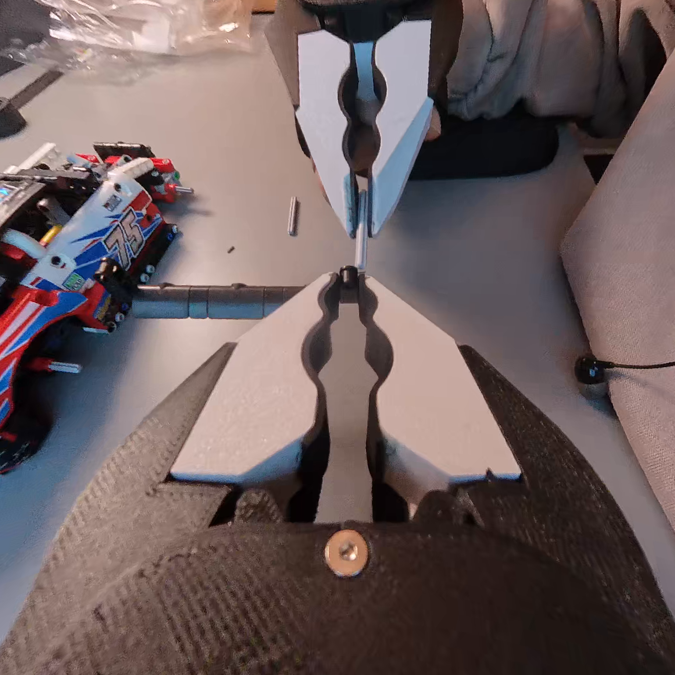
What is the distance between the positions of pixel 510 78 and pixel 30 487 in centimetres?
40.2

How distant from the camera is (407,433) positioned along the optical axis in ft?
0.24

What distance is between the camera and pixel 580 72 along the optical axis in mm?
260

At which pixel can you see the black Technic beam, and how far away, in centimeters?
(220, 301), 15.0 centimeters

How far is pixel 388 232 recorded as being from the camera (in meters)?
0.25

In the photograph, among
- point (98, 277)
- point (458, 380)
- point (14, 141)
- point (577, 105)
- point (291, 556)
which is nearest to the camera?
point (291, 556)

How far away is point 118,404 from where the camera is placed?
19.8 centimetres

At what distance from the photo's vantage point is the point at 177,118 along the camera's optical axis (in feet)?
1.18

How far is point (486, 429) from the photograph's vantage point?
0.240 feet

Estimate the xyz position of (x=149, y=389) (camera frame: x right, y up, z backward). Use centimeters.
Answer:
(-10.3, -2.8, -20.1)

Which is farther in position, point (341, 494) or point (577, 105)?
point (577, 105)

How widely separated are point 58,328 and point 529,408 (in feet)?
0.80

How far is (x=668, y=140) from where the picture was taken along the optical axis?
161 millimetres

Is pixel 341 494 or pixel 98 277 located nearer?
pixel 341 494

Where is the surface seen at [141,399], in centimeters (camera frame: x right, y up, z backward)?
(-10.5, -3.3, -19.8)

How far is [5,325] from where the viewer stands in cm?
17.1

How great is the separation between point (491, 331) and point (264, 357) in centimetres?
15.5

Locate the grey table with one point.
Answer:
(224, 127)

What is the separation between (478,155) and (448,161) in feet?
0.08
